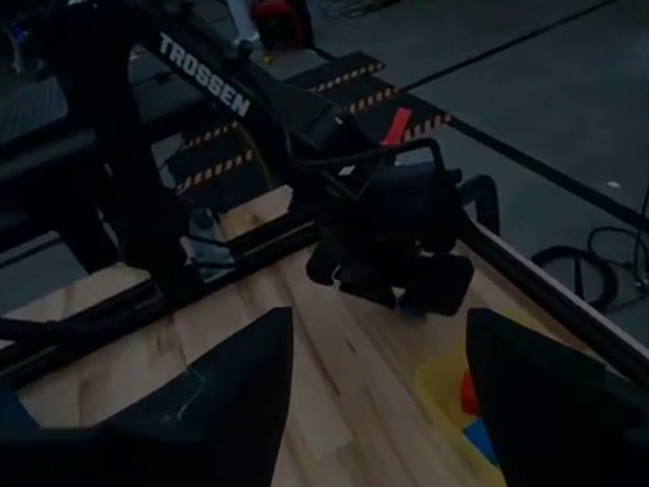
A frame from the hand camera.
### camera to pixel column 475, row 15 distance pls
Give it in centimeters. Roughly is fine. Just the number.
376

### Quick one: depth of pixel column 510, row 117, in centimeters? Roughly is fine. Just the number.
250

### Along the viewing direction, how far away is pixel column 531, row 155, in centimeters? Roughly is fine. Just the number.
221

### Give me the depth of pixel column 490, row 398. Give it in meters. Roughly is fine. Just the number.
0.09

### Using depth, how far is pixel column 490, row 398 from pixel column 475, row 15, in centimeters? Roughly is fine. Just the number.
424

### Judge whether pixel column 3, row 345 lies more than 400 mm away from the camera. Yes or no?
Yes

